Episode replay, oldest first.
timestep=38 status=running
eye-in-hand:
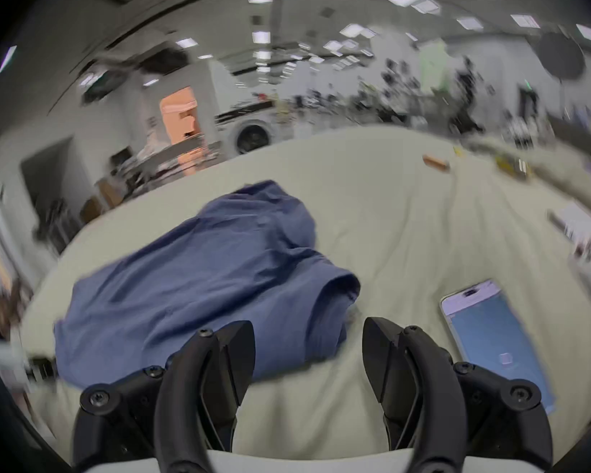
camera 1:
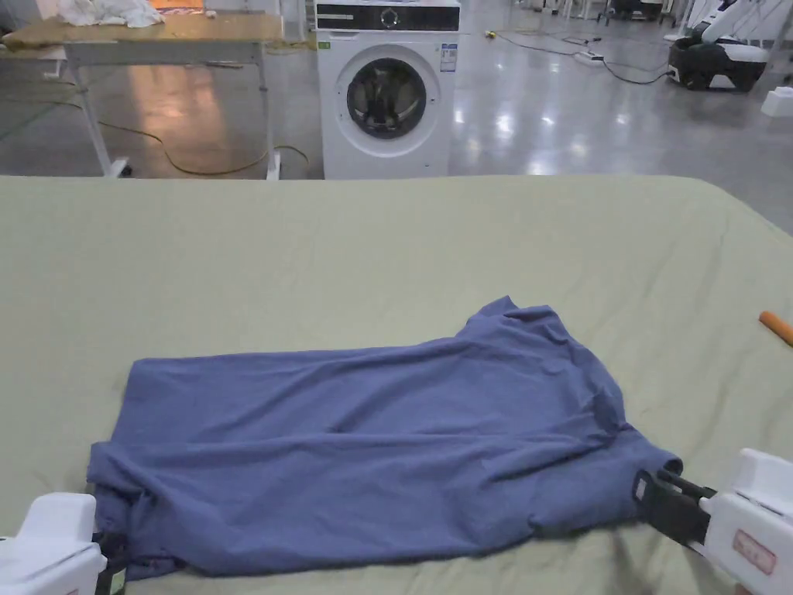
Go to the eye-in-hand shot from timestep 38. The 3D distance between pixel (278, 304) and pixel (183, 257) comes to 21.6 cm.
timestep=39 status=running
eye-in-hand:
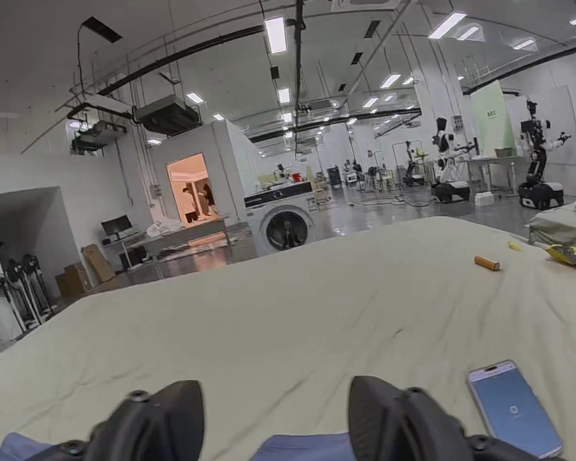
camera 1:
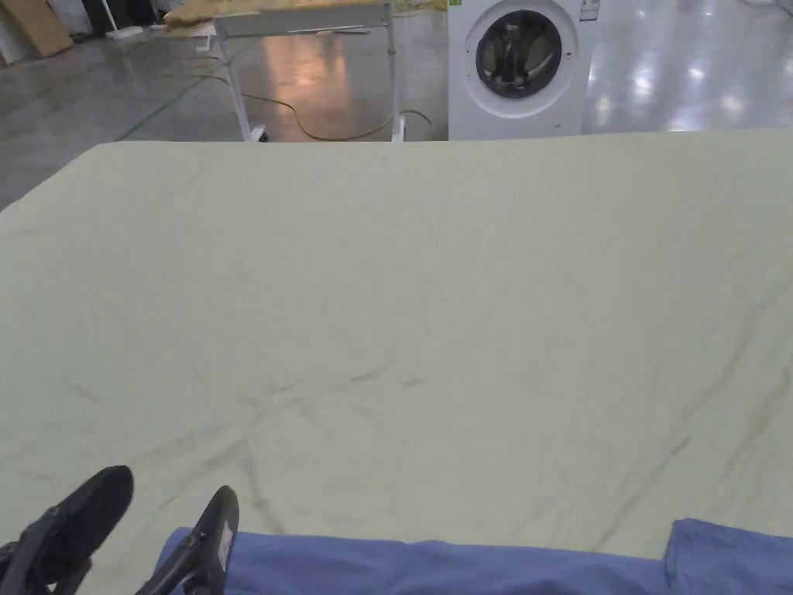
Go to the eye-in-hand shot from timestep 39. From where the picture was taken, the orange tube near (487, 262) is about 52.5 cm away.
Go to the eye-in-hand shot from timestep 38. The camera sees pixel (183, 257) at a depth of 30.5 cm.
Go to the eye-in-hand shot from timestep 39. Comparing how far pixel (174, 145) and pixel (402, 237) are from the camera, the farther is pixel (174, 145).
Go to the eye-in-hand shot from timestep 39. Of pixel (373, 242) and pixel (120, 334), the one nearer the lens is pixel (120, 334).
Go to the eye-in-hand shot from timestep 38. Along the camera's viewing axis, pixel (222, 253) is 28.8 cm out.
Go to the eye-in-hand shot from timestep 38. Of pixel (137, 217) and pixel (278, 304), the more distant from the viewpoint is pixel (137, 217).
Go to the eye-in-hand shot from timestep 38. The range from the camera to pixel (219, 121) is 166.5 cm.
